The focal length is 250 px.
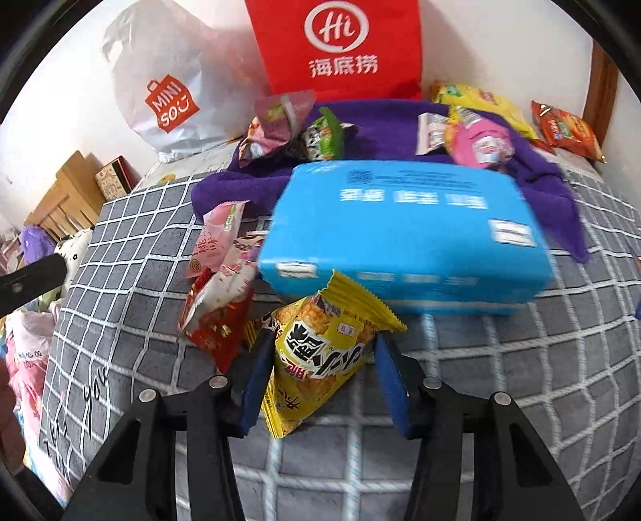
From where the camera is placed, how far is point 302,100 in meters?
0.192

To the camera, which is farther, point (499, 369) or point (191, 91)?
point (191, 91)

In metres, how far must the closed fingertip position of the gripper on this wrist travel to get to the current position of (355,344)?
0.032

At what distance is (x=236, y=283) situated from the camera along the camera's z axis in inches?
4.94

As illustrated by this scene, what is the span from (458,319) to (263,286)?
132 mm

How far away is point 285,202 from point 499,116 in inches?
13.57

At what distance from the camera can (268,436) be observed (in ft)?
0.370

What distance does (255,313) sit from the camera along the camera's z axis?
0.529 feet

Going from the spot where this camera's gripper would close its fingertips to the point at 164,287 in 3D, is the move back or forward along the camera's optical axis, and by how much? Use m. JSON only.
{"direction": "forward", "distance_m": 0.060}

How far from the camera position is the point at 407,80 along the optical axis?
0.828 feet

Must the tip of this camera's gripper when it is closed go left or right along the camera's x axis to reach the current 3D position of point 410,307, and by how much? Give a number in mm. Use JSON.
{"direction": "right", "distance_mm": 47}

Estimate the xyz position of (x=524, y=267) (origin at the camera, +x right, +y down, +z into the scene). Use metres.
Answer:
(0.096, -0.003, 0.090)

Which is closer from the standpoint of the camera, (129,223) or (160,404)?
(160,404)

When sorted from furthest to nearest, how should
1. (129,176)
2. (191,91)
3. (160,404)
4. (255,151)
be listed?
1. (129,176)
2. (191,91)
3. (255,151)
4. (160,404)

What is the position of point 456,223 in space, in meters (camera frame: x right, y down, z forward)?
(0.064, -0.024, 0.106)

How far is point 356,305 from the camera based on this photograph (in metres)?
0.099

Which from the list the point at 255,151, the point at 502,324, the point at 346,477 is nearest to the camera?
the point at 346,477

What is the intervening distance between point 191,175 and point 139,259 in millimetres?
152

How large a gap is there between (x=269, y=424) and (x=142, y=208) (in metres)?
0.323

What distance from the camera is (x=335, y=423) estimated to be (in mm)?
115

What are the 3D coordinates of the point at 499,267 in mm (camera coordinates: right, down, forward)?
(80, -3, 94)

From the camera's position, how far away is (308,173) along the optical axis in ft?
0.471

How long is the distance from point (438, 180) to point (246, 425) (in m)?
0.146

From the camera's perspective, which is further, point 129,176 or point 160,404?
point 129,176

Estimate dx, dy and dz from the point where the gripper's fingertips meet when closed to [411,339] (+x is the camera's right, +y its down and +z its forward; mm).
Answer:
(49, 2, 5)

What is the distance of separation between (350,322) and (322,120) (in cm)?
18.8

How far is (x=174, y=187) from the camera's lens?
0.883 feet
